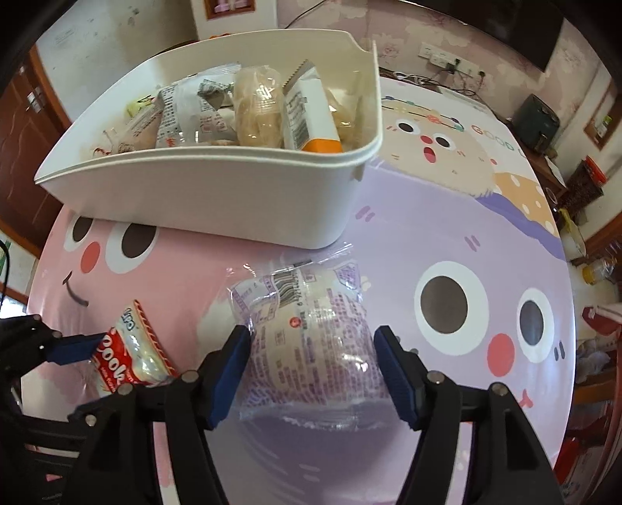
Question: Kindly provide the distance between the point at x=308, y=358 and the point at x=460, y=241. In centimetres, please. Use a full sentence.
Answer: The distance separating the point at x=308, y=358 and the point at x=460, y=241 is roughly 14.9 centimetres.

Question: Camera distance of the point at x=434, y=294? In centimetres, please. Use a full sentence.
Answer: The camera is separated from the point at x=434, y=294 by 14.5 centimetres.

Question: What's the range from the camera to the point at x=215, y=391? In centimetres, please. Use a full sentence.
Answer: The point at x=215, y=391 appears at a camera distance of 7.0 centimetres.

Question: Estimate the distance between the camera and the point at x=128, y=256. In centimetres, please. Use a full sentence.
Answer: The distance between the lens and the point at x=128, y=256 is 15.5 centimetres.

Question: Which is closer to the camera if you compare the point at x=308, y=358 and the point at x=402, y=261? Use a full sentence.
Answer: Looking at the point at x=308, y=358 and the point at x=402, y=261, the camera sits closer to the point at x=308, y=358.

Question: Looking at this photo, what's the depth of the point at x=326, y=113? In centimetres, please. Use a full sentence.
Answer: The distance from the camera to the point at x=326, y=113 is 13.3 centimetres.

